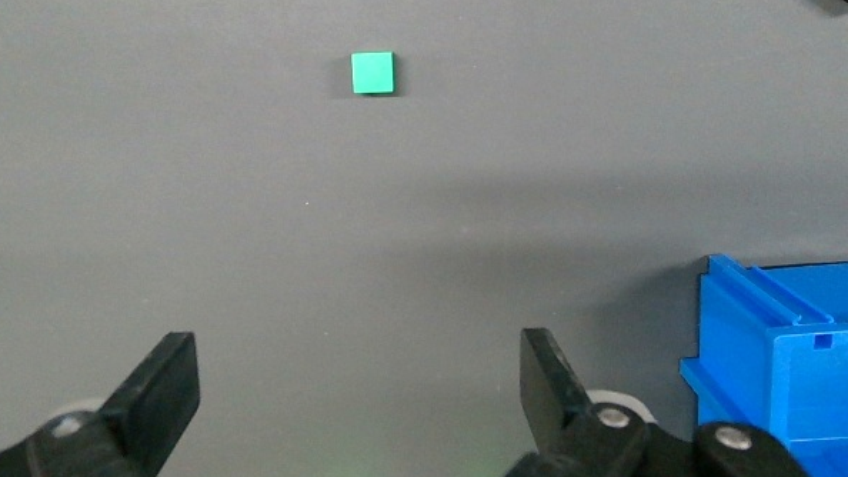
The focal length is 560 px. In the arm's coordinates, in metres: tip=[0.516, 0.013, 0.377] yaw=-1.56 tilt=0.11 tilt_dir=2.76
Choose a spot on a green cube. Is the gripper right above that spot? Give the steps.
Green cube: at (373, 66)
Where the gripper would land: (400, 149)
Offset right in the picture: about -0.022 m
Offset up in the picture: about 0.080 m
Picture right, in the arm's axes = (cos(yaw), sin(yaw)) = (cos(-1.56), sin(-1.56)) = (0.011, -1.000)
Picture up, in the arm's axes = (-sin(yaw), cos(yaw)) = (1.000, 0.011)
Move = offset right * picture right + offset up * picture up = -0.022 * (0.011, -1.000) + 0.080 * (1.000, 0.011) = (0.080, 0.023) m
Target = tip + move = (0.516, 0.013) + (0.080, 0.023) = (0.596, 0.036) m
Length of the move = sqrt(0.080^2 + 0.023^2) = 0.083 m
Lined up (within 0.02 m)? 0.083 >= 0.02, so no
